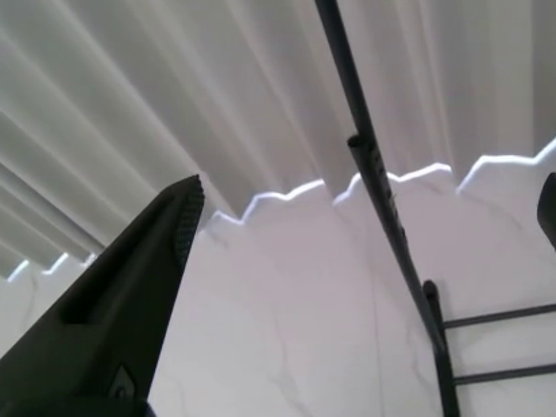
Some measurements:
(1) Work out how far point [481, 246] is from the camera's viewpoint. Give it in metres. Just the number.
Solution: 1.161
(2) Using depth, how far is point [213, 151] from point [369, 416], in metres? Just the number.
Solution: 0.880
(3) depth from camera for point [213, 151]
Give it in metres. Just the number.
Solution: 1.411
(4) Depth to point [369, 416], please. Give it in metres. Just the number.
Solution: 1.015
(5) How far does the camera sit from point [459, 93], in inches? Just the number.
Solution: 46.1
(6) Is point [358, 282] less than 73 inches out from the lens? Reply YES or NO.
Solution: YES
